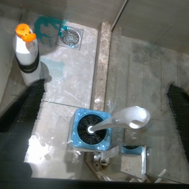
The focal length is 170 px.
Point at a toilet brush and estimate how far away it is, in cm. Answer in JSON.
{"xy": [128, 119], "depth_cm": 18.9}
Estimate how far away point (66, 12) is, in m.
0.68
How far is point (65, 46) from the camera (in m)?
0.69
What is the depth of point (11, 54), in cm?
59.4
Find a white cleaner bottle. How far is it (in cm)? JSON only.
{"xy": [26, 54], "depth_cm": 40.7}
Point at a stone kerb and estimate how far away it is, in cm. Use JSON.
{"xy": [101, 60], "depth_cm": 65.2}
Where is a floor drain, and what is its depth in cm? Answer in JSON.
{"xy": [69, 38], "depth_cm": 70.3}
